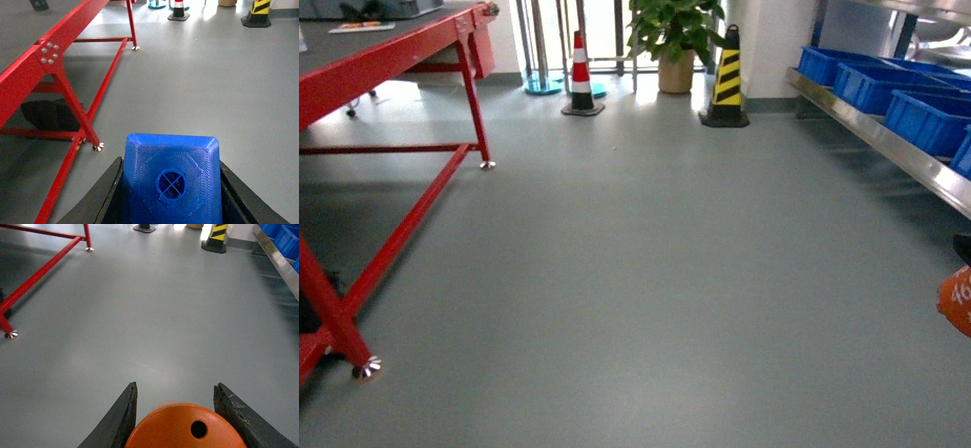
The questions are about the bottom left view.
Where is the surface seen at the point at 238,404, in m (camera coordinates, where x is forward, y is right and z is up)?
(0.071, 0.033, -0.025)

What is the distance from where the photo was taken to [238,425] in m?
0.067

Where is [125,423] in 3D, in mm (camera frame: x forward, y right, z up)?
(70, -10, -31)

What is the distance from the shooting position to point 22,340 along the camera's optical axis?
1252 millimetres

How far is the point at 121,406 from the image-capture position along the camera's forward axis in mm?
65

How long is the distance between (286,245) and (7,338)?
7.961 ft

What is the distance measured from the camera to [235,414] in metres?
0.068

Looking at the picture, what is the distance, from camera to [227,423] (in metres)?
0.081

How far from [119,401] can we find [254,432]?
1.86 inches

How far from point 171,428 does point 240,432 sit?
2.5 centimetres

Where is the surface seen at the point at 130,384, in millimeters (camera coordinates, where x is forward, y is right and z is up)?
(107, -12, -26)

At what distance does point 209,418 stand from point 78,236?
2.463 m

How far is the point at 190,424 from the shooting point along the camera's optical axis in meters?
0.066

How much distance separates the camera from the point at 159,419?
69mm

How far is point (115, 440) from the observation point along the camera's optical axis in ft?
0.210

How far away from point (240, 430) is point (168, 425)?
1.02 inches

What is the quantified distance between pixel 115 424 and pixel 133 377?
111.2 centimetres

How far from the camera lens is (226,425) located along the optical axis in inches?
3.20
